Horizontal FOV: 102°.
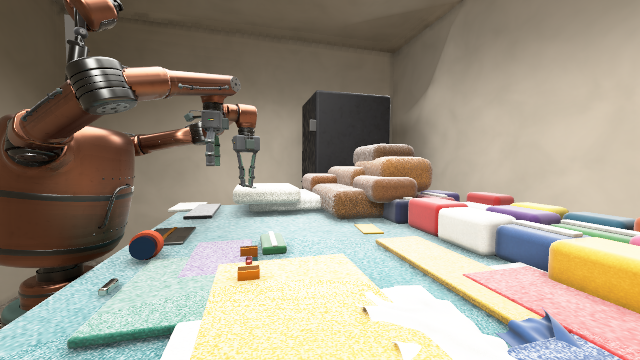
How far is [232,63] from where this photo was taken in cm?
303.0

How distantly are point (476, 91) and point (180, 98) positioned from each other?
300.4 centimetres

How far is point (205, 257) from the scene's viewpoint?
0.754 meters

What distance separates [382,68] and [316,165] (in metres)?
2.020

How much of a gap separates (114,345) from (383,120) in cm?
241.2

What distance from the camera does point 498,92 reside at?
6.785ft

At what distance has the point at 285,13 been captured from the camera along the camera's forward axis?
8.637ft

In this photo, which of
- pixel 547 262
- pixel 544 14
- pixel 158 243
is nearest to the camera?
pixel 547 262

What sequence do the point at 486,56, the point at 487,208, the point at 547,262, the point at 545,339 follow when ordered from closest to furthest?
the point at 545,339 < the point at 547,262 < the point at 487,208 < the point at 486,56

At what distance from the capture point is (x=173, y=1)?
245.1 centimetres

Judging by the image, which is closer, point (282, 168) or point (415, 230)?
point (415, 230)

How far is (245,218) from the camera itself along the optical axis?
4.590 ft

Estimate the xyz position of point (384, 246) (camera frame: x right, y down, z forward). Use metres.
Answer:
(0.222, 0.229, 0.893)

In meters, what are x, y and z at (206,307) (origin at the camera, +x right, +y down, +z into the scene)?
(-0.214, 0.240, 0.489)

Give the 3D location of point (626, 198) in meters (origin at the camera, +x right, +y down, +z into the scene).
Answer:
(1.616, 0.098, 1.369)

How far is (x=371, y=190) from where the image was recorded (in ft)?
4.271

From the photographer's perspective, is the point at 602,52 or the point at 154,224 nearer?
the point at 602,52

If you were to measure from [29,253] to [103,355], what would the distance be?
2.227 ft

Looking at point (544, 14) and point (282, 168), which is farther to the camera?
point (282, 168)

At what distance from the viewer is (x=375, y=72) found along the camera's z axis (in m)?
3.499

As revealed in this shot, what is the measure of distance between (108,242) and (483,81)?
2712 mm

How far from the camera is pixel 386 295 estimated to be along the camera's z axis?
539 millimetres

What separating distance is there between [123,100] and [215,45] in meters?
2.877
